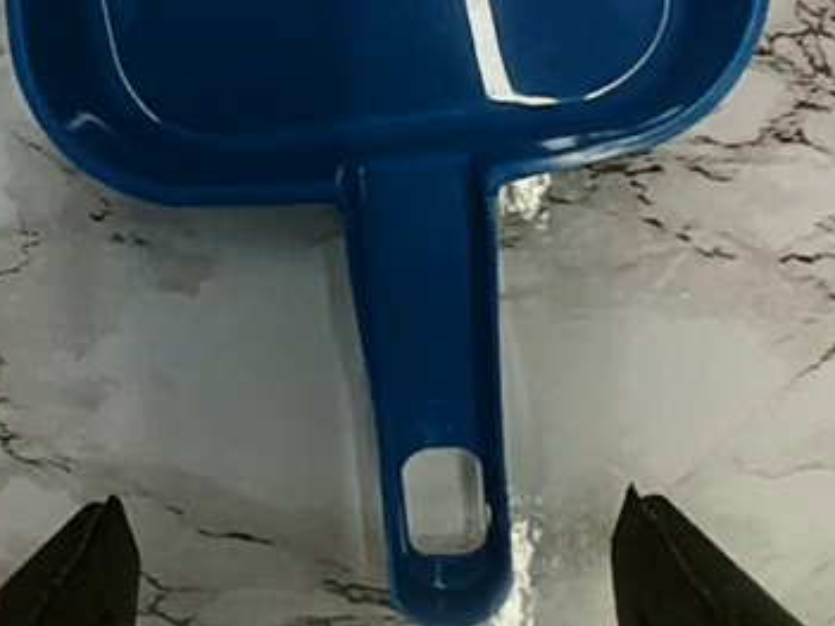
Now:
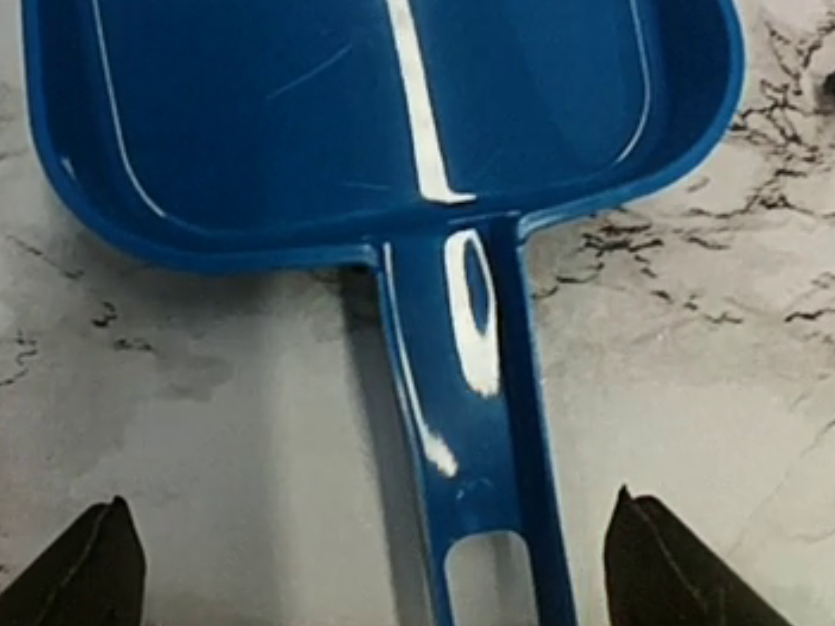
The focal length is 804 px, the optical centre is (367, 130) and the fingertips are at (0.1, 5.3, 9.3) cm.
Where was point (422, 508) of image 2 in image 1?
[382, 422]
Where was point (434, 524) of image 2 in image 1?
[393, 436]
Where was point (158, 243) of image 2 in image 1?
[135, 173]
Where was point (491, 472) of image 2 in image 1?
[450, 395]
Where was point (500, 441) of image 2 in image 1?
[462, 368]
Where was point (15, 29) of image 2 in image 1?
out of view
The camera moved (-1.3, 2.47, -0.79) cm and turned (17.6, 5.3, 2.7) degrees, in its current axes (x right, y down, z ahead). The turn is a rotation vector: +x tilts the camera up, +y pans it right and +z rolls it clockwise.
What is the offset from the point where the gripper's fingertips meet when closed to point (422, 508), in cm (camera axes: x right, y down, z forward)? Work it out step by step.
Same point in image 1: (382, 422)
Lens distortion: large, but it has little effect on this depth
Without the rotation = (382, 422) rotated by (-17.6, -5.3, -2.7) degrees = (326, 750)
Shift in y = 750 - 508 = 242 px
Pixels from centre = 750 - 130 = 620 px
Depth = (focal length * move down - pixels from centre * move ahead) / shift = (804 * 2.47 - 620 * (-0.79)) / 242 = (1985.88 - (-489.8)) / 242 = 2475.68 / 242 = 10.2 cm
Right of the camera ~ 0.8 cm
Down from the camera ~ 5.2 cm
Offset = (right, down, depth) - fingertips = (0.8, 5.2, 10.2) - (0.1, 5.3, 9.3) = (0.7, -0.1, 0.9) cm
If I closed now, would that point be between the fingertips? maybe
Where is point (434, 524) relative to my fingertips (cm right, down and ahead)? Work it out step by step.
Same point in image 1: (393, 436)
Lens distortion: large, but it has little effect on this depth
Without the rotation = (393, 436) rotated by (-17.6, -5.3, -2.7) degrees = (340, 768)
Shift in y = 768 - 524 = 244 px
Pixels from centre = 768 - 130 = 638 px
Depth = (focal length * move down - pixels from centre * move ahead) / shift = (804 * 2.47 - 638 * (-0.79)) / 244 = (1985.88 - (-504.02)) / 244 = 2489.9 / 244 = 10.2 cm
Right of the camera ~ 0.9 cm
Down from the camera ~ 5.5 cm
Offset = (right, down, depth) - fingertips = (0.9, 5.5, 10.2) - (0.1, 5.3, 9.3) = (0.8, 0.2, 0.9) cm
If I closed now, would that point be between the fingertips? maybe
